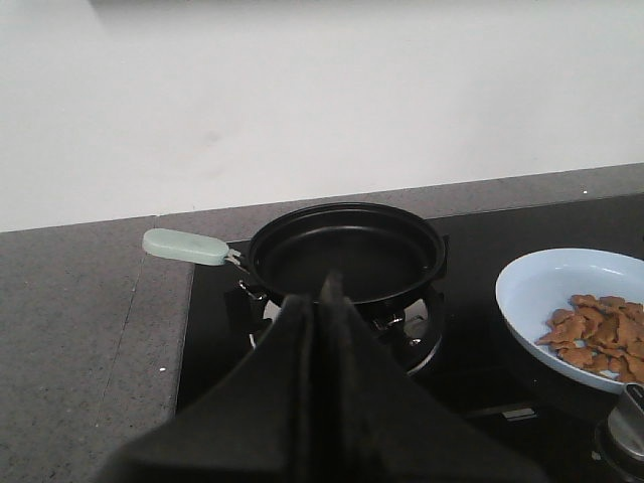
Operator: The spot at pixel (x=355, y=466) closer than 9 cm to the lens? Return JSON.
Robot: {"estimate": true}
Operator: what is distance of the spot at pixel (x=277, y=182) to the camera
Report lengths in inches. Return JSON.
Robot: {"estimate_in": 26.9}
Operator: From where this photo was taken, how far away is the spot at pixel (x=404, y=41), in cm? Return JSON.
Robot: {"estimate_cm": 61.5}
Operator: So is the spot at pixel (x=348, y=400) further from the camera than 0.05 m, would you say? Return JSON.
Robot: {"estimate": true}
